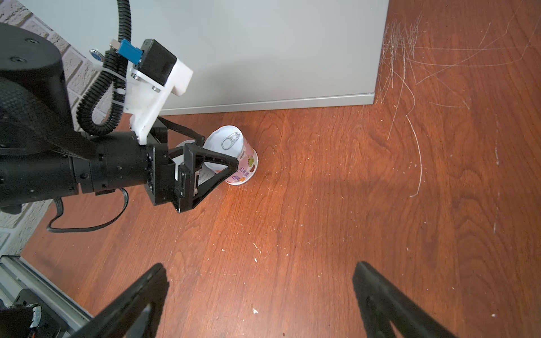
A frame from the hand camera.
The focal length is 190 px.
Input: tcp to the pink can located at x=246, y=167 along the approach axis, how far
Output: 21.1 cm.
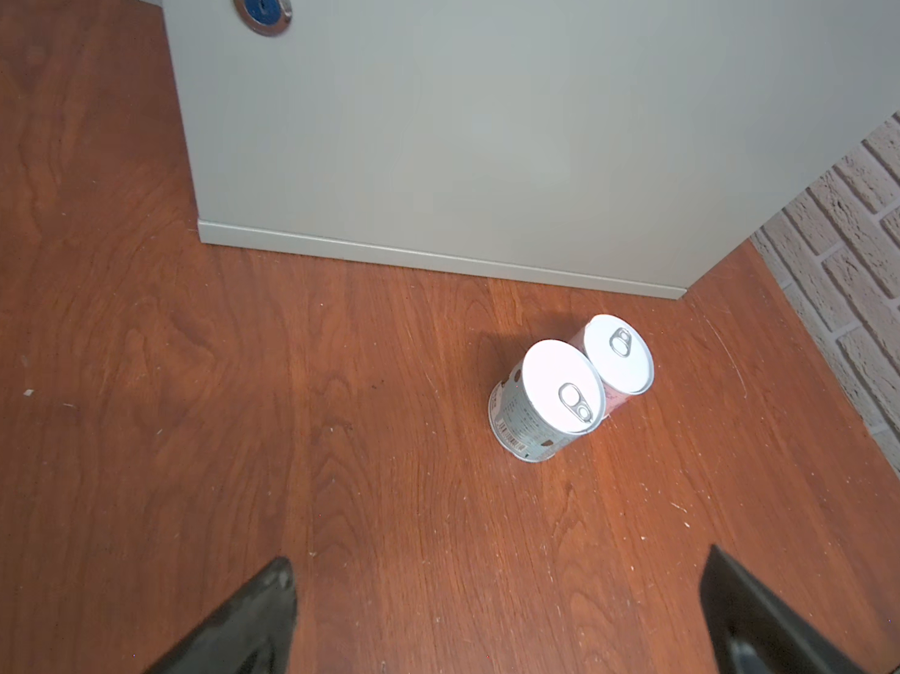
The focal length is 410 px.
Input: tcp to the round lock located at x=261, y=2 along the approach axis, how far
Output: 19.1 cm.
